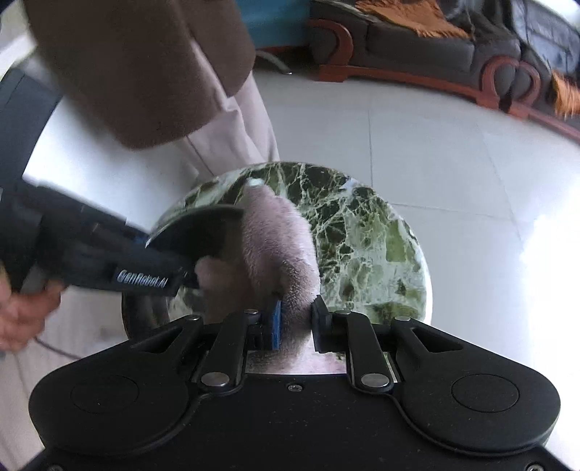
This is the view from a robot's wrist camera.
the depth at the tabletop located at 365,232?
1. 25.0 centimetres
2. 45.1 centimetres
1
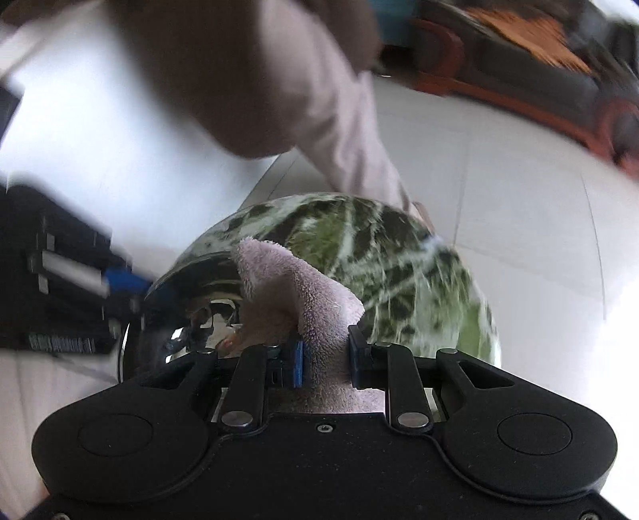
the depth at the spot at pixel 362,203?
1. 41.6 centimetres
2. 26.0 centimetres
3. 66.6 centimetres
2
